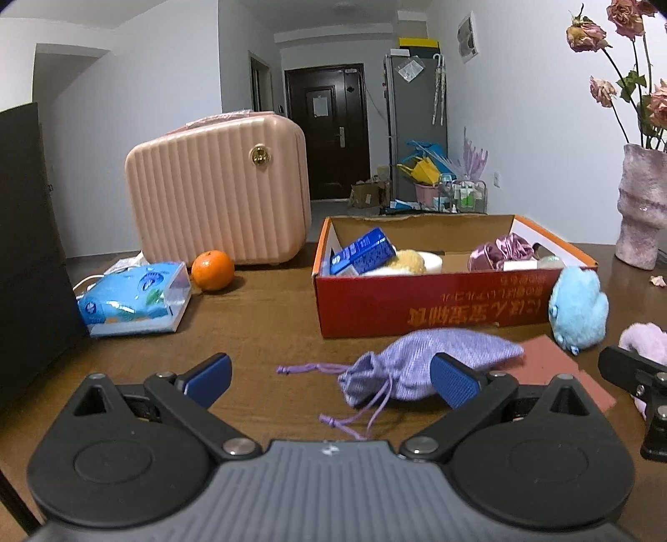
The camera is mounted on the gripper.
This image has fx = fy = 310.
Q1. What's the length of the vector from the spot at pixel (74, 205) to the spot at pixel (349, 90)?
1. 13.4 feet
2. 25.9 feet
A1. 1

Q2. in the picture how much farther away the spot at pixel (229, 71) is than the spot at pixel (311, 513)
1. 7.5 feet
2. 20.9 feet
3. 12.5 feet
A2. 1

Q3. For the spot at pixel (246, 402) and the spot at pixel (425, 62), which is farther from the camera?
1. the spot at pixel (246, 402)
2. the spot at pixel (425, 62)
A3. 2

